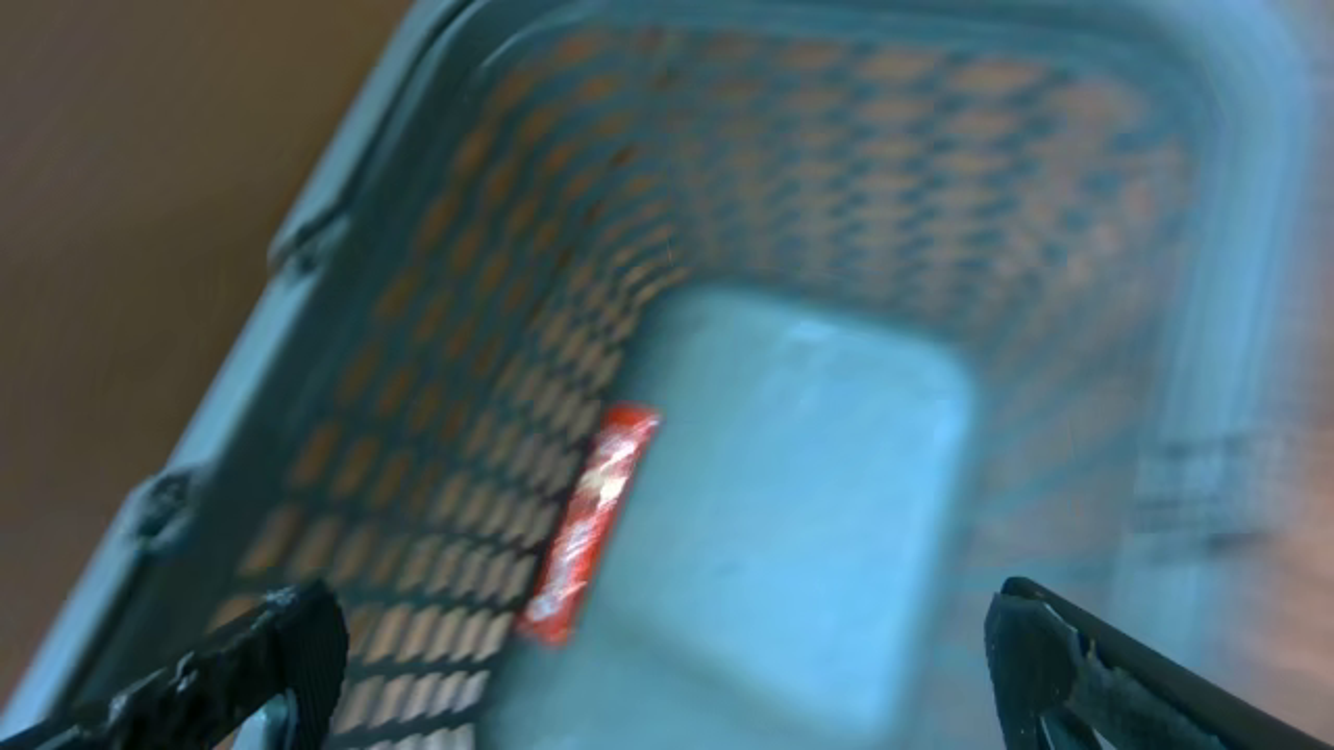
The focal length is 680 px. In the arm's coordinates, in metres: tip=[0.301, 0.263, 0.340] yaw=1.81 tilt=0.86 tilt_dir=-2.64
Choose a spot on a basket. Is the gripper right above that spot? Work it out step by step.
Basket: pixel (951, 190)
Spot straight below the gripper: (824, 630)
Gap right in the image ≈ 0.076 m
Gap up in the image ≈ 0.176 m
Image right, in the arm's axes = (cos(yaw), sin(yaw)) = (cos(1.81), sin(1.81)) = (-0.237, 0.972)
Image up, in the arm's axes = (-sin(yaw), cos(yaw)) = (-0.972, -0.237)
Move = gap right * image right + gap up * image up = 0.076 * (-0.237, 0.972) + 0.176 * (-0.972, -0.237) = (-0.189, 0.032) m
Target = tip + move = (0.301, 0.263) + (-0.189, 0.032) = (0.112, 0.295) m
Distance to move = sqrt((-0.189)^2 + 0.032^2) = 0.192 m
Lined up (within 0.02 m)? 0.192 >= 0.02, so no
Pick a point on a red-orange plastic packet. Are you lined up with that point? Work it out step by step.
Red-orange plastic packet: pixel (628, 428)
Spot straight below the gripper: (824, 630)
Gap right in the image ≈ -0.119 m
Gap up in the image ≈ 0.126 m
Image right, in the arm's axes = (cos(yaw), sin(yaw)) = (cos(1.81), sin(1.81)) = (-0.237, 0.972)
Image up, in the arm's axes = (-sin(yaw), cos(yaw)) = (-0.972, -0.237)
Move = gap right * image right + gap up * image up = -0.119 * (-0.237, 0.972) + 0.126 * (-0.972, -0.237) = (-0.094, -0.146) m
Target = tip + move = (0.301, 0.263) + (-0.094, -0.146) = (0.207, 0.117) m
Distance to move = sqrt((-0.094)^2 + (-0.146)^2) = 0.174 m
Lined up (within 0.02 m)? 0.174 >= 0.02, so no
